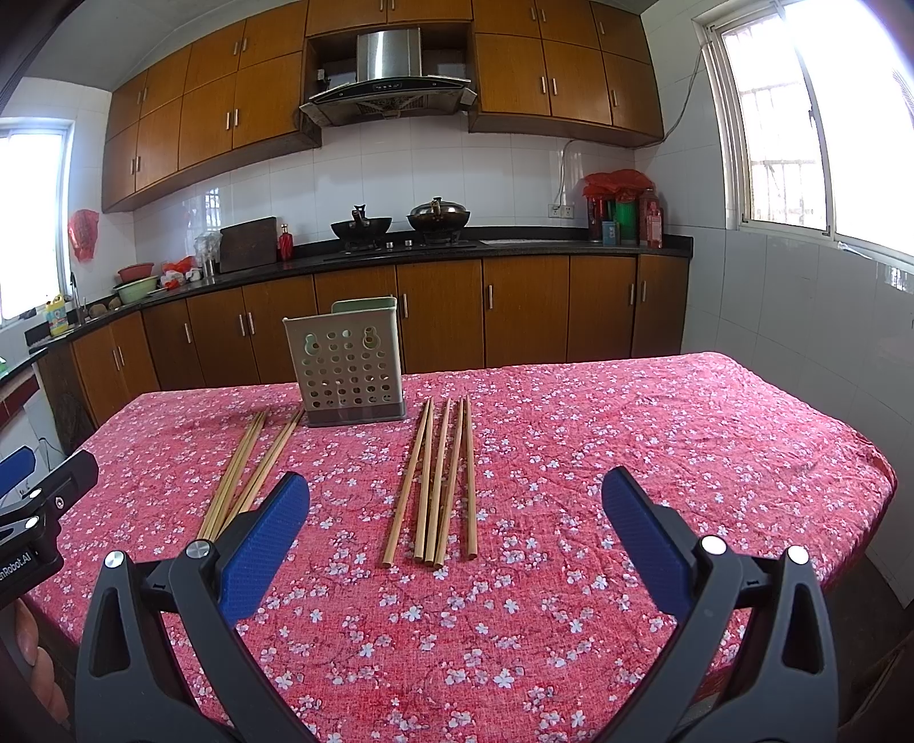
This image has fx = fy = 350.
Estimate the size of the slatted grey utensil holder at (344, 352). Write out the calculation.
Actual size ≈ 16.0 cm
Opposite edges: (338, 301), (349, 423)
Size in the image = √((349 − 338)² + (423 − 301)²) = 122 px
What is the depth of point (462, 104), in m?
1.603
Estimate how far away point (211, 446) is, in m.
0.380
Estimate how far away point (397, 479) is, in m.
0.334
